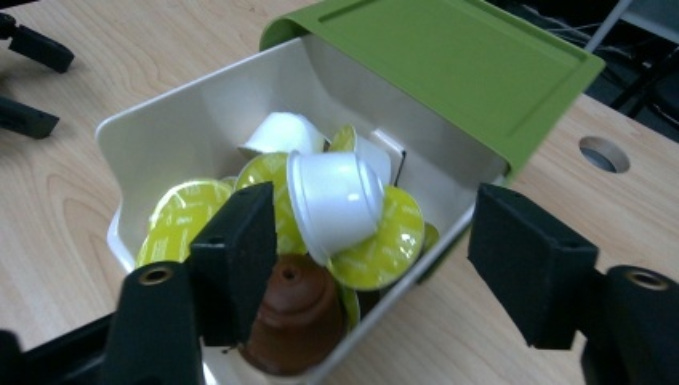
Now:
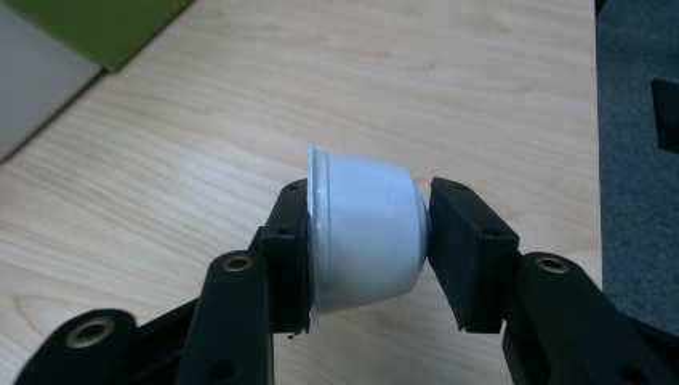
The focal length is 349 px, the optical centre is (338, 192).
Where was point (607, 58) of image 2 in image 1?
out of view
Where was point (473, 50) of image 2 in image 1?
out of view
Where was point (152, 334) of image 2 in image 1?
on the gripper
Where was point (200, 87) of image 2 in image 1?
[498, 339]
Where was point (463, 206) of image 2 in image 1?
on the gripper
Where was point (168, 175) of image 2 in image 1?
out of view
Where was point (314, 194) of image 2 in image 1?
moved
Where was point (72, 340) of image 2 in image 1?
on the gripper
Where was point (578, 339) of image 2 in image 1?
on the gripper
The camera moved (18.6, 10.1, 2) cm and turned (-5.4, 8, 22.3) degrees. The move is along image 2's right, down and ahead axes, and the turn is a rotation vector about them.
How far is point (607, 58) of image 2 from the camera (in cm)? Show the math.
Same point in image 1: out of view, so can't triangulate
Estimated depth ≈ 110.5 cm
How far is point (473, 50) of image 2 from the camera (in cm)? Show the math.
Same point in image 1: out of view, so can't triangulate
Estimated depth ≈ 24.9 cm
